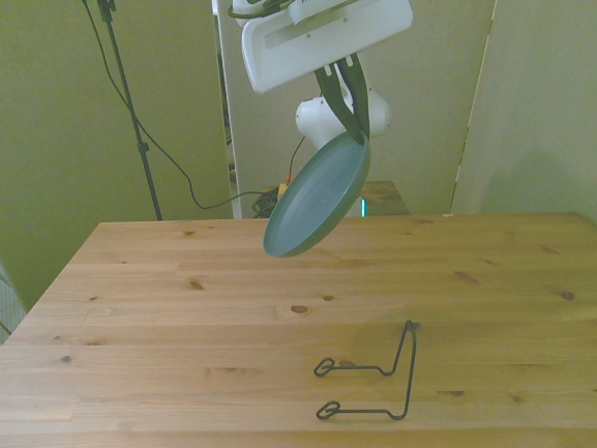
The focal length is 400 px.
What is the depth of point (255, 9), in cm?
43.1
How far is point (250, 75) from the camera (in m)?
0.456
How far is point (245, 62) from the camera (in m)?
0.452
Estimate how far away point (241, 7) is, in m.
0.427
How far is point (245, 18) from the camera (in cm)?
44.3
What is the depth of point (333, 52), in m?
0.460
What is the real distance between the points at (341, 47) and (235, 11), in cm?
12.5
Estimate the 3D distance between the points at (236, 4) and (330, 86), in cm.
13.4
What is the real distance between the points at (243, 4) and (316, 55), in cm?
9.4
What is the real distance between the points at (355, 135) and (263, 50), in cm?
14.5
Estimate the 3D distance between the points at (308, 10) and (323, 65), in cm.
5.8
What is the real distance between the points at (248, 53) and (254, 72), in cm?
2.1
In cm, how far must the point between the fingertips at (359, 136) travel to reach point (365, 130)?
1.3
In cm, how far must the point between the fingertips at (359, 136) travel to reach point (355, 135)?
1.4
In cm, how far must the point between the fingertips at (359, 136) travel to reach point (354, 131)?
1.6
